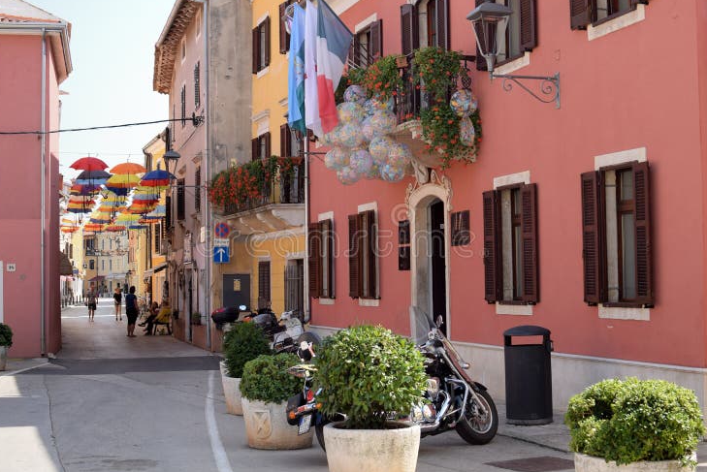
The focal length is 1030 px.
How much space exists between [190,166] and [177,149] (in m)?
4.23

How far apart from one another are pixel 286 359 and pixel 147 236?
152 feet

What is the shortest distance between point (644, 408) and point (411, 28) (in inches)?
478

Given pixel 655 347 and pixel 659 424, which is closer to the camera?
pixel 659 424

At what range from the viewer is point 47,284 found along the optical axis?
1051 inches

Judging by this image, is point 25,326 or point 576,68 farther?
point 25,326

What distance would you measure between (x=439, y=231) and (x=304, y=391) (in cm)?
807

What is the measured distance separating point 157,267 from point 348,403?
40857mm

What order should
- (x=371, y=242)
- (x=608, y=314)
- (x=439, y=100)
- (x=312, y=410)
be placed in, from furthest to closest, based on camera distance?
(x=371, y=242) > (x=439, y=100) > (x=608, y=314) > (x=312, y=410)

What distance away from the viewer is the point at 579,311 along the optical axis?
42.6 feet

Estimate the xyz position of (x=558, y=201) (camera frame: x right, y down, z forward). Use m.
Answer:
(2.69, -0.46, 13.54)

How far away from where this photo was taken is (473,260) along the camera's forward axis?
1592 centimetres

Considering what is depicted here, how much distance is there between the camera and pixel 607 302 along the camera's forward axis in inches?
484

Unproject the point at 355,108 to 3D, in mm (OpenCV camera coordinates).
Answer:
(31, -2078, 16661)

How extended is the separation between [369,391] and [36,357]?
66.7 feet

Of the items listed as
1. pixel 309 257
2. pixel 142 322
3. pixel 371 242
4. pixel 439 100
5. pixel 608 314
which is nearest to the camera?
pixel 608 314

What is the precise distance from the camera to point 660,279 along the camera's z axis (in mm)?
11361

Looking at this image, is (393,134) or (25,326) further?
(25,326)

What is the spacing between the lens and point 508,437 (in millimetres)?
11424

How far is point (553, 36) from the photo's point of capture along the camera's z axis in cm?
1362

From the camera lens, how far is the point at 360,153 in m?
17.1

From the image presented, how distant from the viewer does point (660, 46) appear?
11.4m

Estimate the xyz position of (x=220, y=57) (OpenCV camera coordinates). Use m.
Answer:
(-3.94, -5.29, 30.35)
